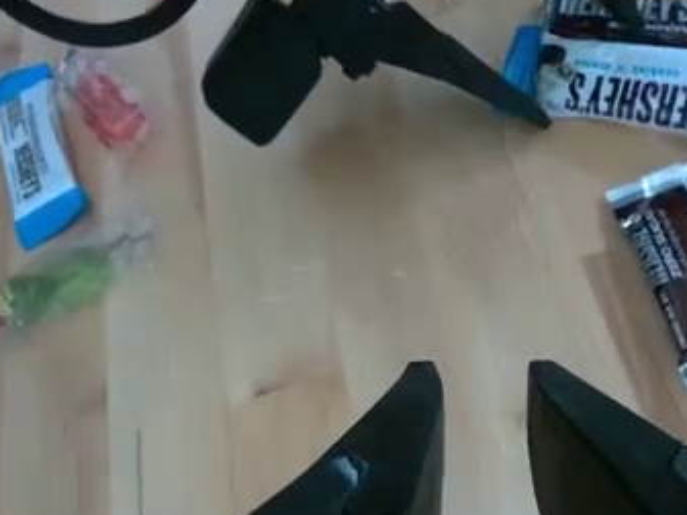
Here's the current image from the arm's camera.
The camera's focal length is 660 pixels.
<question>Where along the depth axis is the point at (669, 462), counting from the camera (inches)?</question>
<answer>2.6</answer>
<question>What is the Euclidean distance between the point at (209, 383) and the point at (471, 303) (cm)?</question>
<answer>9.7</answer>
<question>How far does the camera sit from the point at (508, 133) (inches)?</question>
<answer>9.7</answer>
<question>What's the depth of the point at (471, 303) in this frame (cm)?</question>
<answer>22.2</answer>
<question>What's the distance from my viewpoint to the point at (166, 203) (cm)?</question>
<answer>28.6</answer>
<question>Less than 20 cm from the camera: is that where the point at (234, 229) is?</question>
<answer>No</answer>
